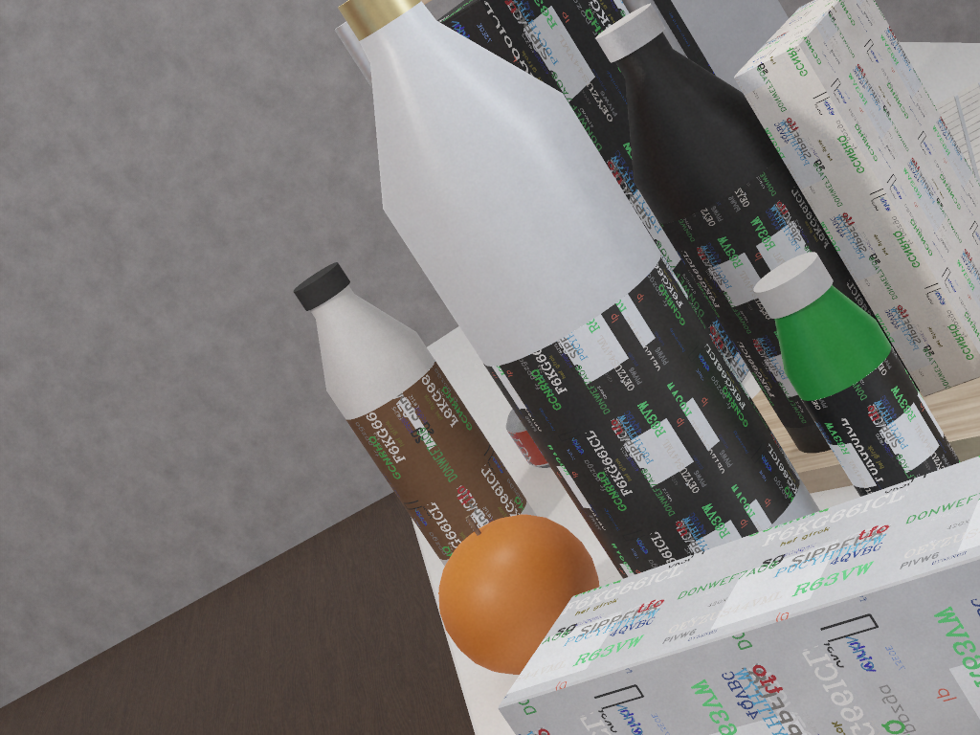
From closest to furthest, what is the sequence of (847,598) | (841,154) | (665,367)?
1. (847,598)
2. (665,367)
3. (841,154)

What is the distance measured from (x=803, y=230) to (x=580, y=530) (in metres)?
0.250

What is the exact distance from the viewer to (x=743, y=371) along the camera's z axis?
44.52 inches

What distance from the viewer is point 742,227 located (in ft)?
2.876

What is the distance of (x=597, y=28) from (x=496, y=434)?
0.327m

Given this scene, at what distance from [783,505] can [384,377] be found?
32.4 centimetres

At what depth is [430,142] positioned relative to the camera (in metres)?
0.754

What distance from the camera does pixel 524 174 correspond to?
751 mm

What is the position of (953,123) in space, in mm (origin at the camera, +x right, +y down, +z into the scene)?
(317, -166, 1307)

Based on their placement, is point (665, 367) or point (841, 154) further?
point (841, 154)

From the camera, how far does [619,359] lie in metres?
0.767

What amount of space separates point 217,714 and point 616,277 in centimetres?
323.0

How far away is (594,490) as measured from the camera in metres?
0.791

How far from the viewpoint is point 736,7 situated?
2206 mm

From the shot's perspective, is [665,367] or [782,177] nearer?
[665,367]

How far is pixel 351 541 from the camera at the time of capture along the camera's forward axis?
14.575ft

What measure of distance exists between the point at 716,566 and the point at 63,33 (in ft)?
12.780

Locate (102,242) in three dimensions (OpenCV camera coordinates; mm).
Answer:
(-914, -295, 4518)

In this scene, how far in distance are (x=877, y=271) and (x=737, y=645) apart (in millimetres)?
284

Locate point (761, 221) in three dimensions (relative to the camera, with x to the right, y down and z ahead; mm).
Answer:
(124, -67, 877)

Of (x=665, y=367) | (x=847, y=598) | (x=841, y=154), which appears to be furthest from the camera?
(x=841, y=154)

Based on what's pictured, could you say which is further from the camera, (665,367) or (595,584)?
(595,584)

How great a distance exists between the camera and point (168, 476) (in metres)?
4.694
